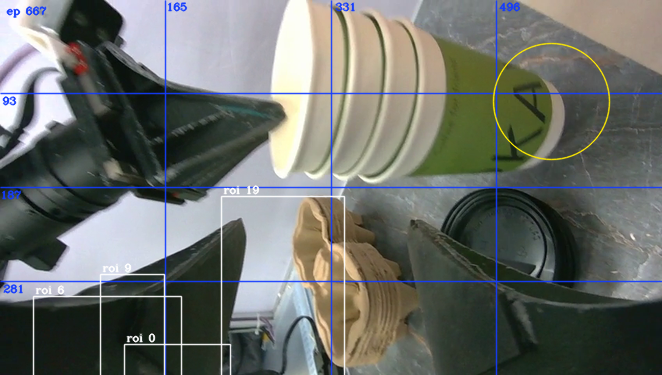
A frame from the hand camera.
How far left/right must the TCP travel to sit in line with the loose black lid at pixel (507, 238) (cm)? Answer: right: 12.5 cm
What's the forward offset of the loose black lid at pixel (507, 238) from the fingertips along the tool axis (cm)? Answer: ~3.9 cm
